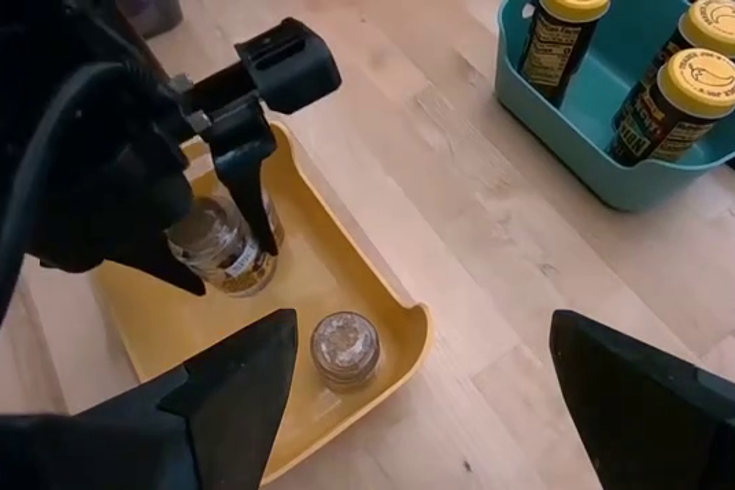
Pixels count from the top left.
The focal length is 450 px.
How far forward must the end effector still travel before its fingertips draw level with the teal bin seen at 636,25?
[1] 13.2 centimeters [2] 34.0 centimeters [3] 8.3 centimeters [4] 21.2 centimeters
2
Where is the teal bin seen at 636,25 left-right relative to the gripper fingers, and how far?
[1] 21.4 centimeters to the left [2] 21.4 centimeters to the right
2
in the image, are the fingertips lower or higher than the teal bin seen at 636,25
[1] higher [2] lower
2
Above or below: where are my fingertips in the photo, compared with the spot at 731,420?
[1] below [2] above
2
